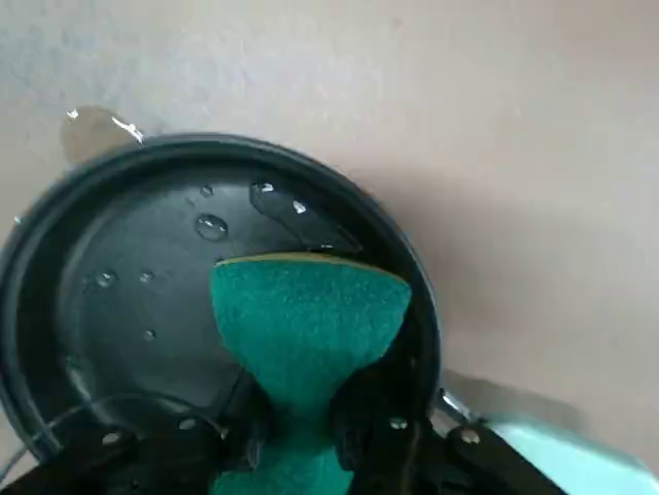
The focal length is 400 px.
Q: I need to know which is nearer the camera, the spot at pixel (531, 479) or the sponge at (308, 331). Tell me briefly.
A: Going with the spot at pixel (531, 479).
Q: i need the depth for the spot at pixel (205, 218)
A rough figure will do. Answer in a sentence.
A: The depth is 157 mm.
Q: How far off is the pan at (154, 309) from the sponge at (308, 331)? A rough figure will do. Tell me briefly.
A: Around 80 mm.
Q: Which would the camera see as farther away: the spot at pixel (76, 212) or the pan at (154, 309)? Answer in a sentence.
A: My answer is the pan at (154, 309).
